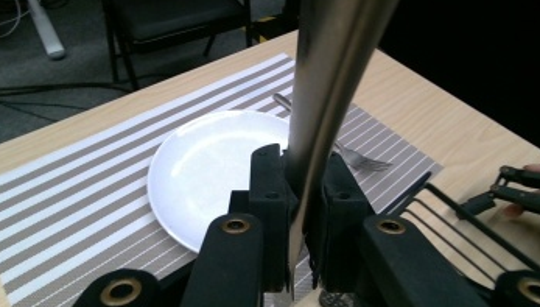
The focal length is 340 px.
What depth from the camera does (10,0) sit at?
1.802 m

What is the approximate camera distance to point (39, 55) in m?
1.531

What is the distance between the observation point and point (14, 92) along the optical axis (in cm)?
135.8

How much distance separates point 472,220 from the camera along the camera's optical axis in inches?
13.97

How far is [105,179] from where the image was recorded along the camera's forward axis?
371mm

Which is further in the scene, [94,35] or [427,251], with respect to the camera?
[94,35]

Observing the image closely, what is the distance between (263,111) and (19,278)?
0.320 meters

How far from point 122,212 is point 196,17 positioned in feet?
2.682

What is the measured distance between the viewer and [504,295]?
5.6 cm

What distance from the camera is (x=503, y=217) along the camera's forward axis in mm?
380

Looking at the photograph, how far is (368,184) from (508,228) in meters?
0.157

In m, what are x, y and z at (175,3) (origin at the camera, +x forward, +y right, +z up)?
(1.044, -0.294, 0.463)

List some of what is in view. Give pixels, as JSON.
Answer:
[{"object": "blade", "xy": [336, 64]}]

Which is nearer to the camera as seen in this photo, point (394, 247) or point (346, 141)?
point (394, 247)

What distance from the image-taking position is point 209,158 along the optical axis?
0.395 meters

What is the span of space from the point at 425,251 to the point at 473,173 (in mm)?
420

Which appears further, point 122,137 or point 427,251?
point 122,137

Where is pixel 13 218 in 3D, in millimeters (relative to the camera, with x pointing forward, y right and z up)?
(332, -257, -65)
